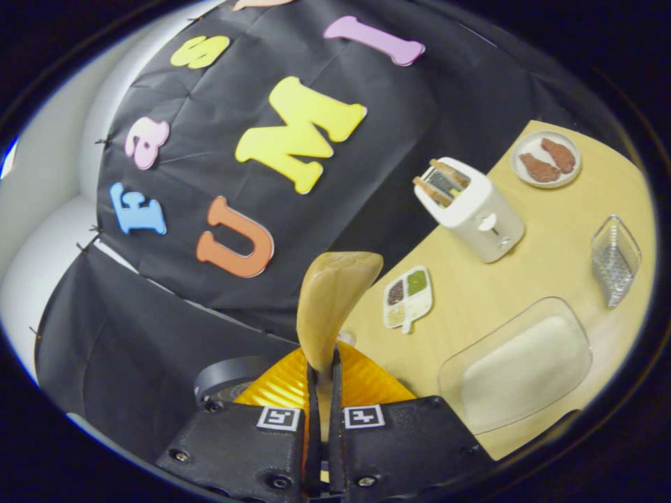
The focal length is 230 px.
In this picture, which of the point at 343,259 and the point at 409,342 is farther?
the point at 409,342

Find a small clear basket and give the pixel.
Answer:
(616, 258)

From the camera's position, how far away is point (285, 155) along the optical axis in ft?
2.086

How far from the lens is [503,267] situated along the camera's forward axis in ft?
1.212

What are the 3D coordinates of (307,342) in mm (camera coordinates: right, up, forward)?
(-13, -51, 103)

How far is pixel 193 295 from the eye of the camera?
0.818m

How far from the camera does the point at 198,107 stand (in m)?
0.515

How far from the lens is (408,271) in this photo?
2.084 feet

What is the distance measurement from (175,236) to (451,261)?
969mm

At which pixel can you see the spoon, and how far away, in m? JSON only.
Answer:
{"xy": [329, 307], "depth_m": 0.096}

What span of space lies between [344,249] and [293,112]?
1.780 feet

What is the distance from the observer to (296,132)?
0.594 meters

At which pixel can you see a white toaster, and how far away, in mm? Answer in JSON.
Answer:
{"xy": [474, 206], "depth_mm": 322}

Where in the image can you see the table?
(542, 272)

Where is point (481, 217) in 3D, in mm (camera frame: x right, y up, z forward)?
(244, 65, 315)

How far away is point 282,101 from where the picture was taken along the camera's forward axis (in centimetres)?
53.4

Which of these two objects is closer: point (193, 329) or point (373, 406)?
point (373, 406)

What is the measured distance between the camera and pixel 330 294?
94 millimetres

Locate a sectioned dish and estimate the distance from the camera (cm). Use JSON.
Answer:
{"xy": [408, 297], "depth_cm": 57.3}

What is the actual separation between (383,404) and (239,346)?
956 millimetres

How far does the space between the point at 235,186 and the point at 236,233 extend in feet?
0.652

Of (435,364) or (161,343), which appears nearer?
(435,364)
